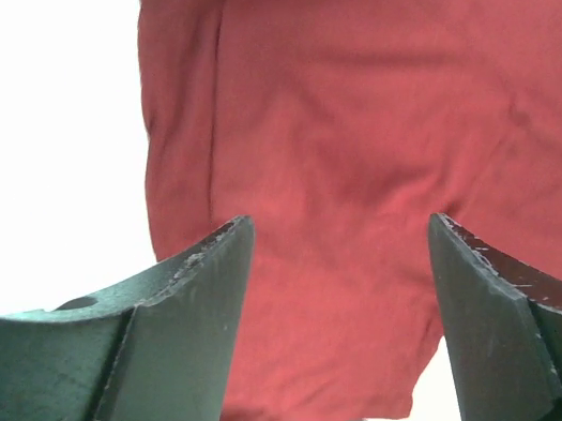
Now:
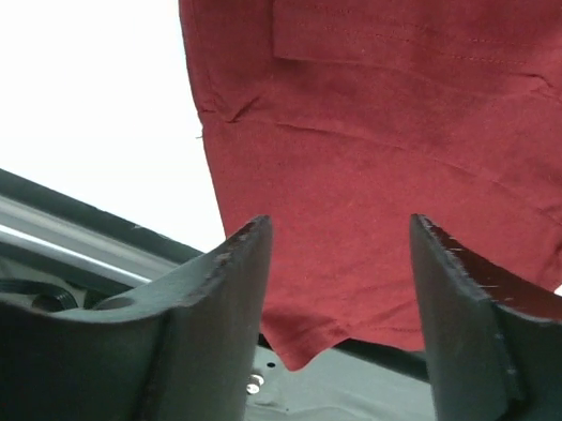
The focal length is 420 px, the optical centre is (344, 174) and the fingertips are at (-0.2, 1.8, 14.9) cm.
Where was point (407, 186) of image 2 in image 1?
[313, 296]
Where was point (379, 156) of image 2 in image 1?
[291, 278]
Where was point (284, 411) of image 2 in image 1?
out of view
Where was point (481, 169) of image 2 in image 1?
[363, 277]
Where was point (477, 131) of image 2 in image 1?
[357, 252]
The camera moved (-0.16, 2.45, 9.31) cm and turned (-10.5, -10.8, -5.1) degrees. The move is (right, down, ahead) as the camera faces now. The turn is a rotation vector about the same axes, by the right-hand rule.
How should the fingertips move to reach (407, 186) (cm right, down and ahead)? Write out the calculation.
Match in image 1: (313, 296)
Lens distortion: small
Corrected for the turn = (313, 296) rotated by (10.5, 10.8, 5.1) degrees = (385, 216)
Shift in y = 216 - 186 = 30 px
Pixels from centre = 216 - 174 = 42 px
Depth = (focal length * move down - pixels from centre * move ahead) / shift = (420 * 2.45 - 42 * 9.31) / 30 = (1029 - 391.02) / 30 = 637.98 / 30 = 21.3 cm
Right of the camera = (x - centre x) * depth / focal length = (407 - 344) * 21.3 / 420 = 3.2 cm
Down from the camera = (y - centre y) * depth / focal length = (186 - 174) * 21.3 / 420 = 0.6 cm
From the fingertips = (right, down, depth) - fingertips = (3.2, 0.6, 21.3) - (-0.2, 1.8, 14.9) = (3.4, -1.2, 6.4) cm
If I closed now, would that point be between the fingertips? no
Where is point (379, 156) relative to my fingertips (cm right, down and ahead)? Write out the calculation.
Match in image 1: (291, 278)
Lens distortion: small
Corrected for the turn = (291, 278) rotated by (10.5, 10.8, 5.1) degrees = (366, 197)
Shift in y = 197 - 156 = 41 px
Pixels from centre = 197 - 174 = 23 px
Depth = (focal length * move down - pixels from centre * move ahead) / shift = (420 * 2.45 - 23 * 9.31) / 41 = (1029 - 214.13) / 41 = 814.87 / 41 = 19.9 cm
Right of the camera = (x - centre x) * depth / focal length = (379 - 344) * 19.9 / 420 = 1.7 cm
Down from the camera = (y - centre y) * depth / focal length = (156 - 174) * 19.9 / 420 = -0.9 cm
From the fingertips = (right, down, depth) - fingertips = (1.7, -0.9, 19.9) - (-0.2, 1.8, 14.9) = (1.9, -2.7, 5.0) cm
If I closed now, would that point be between the fingertips? no
